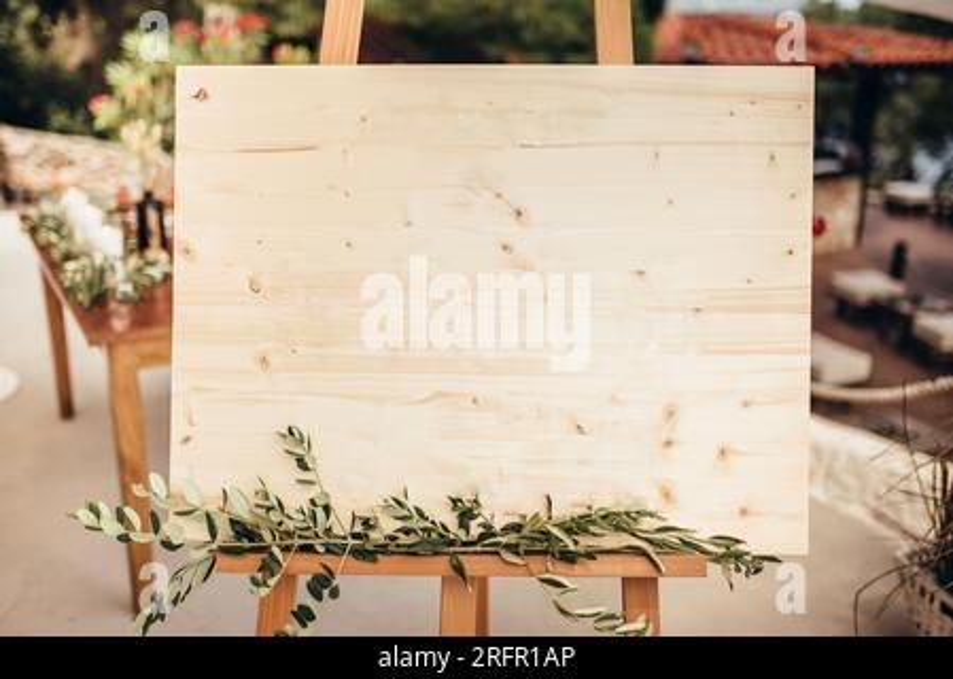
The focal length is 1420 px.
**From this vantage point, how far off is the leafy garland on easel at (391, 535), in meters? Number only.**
1.93

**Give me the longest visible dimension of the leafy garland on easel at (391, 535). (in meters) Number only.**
0.95

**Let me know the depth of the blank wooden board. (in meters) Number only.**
1.93

